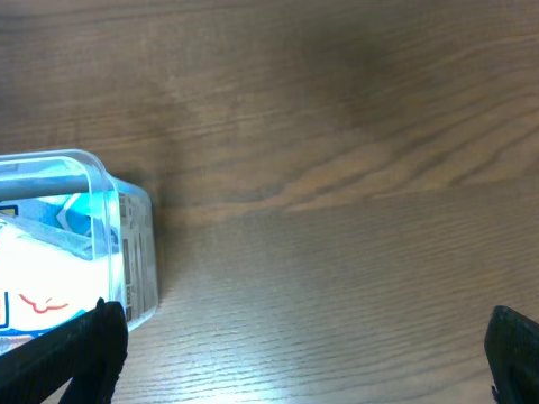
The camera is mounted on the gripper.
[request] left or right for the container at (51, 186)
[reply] left
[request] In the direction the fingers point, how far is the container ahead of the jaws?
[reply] 0.176 m
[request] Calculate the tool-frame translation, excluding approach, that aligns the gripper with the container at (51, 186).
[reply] left 0.191 m; down 0.031 m
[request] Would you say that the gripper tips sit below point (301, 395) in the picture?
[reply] no
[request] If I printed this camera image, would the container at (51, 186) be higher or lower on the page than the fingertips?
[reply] higher
